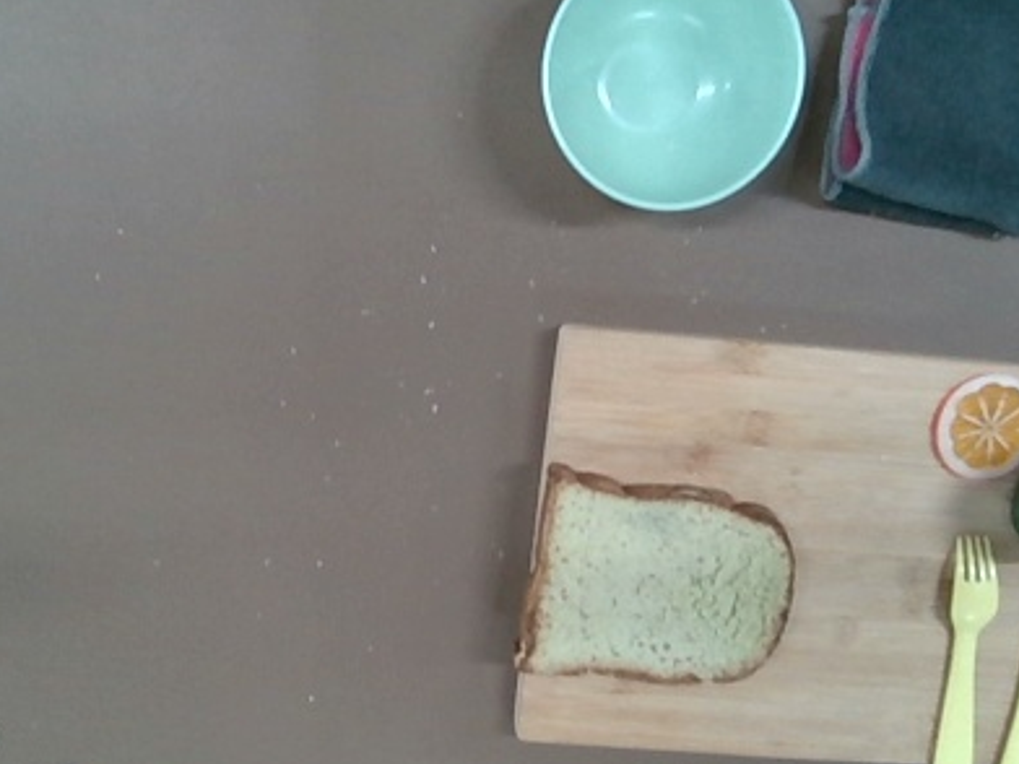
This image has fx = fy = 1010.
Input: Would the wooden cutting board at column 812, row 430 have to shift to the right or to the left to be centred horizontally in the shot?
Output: Left
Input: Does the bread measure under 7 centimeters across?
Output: No
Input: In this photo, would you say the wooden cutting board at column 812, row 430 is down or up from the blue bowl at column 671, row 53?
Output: Down
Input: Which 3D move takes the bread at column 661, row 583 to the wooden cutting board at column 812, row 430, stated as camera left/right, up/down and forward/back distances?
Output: 8.0 centimeters to the right, 8.2 centimeters up and 0.0 centimeters back
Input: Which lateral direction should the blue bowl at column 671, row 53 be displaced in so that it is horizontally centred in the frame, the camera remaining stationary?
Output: Left
